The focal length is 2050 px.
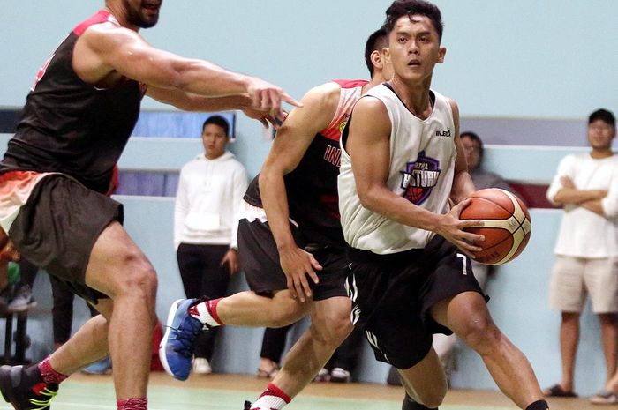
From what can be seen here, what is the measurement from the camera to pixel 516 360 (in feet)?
24.6

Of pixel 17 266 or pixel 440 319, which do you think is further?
pixel 17 266

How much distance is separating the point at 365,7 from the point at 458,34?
97 cm

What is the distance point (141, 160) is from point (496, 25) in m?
3.61

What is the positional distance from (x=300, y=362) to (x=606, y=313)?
599 centimetres

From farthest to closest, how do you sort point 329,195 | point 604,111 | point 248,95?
point 604,111 → point 329,195 → point 248,95

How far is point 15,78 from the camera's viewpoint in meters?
19.1

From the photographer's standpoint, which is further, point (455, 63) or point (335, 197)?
point (455, 63)

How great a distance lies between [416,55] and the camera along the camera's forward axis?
8037mm

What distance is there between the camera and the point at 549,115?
1624 centimetres

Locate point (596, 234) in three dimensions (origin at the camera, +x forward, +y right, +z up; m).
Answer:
(14.94, 2.09, -0.21)

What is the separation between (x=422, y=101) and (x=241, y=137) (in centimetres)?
964

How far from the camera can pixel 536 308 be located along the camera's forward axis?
16.1 metres

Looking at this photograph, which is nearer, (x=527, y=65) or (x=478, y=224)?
(x=478, y=224)

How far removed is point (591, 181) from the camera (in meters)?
15.1

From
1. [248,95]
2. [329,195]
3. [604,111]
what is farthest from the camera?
[604,111]

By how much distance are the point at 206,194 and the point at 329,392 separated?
2.70m

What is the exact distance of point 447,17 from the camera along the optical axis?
1672cm

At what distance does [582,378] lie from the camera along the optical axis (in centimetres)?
1562

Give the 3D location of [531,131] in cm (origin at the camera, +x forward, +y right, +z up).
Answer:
(1636, 178, 58)

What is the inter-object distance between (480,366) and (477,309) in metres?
8.59

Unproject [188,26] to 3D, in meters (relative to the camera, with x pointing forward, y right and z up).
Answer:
(18.16, -1.07, 1.58)

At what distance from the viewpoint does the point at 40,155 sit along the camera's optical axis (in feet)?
26.7
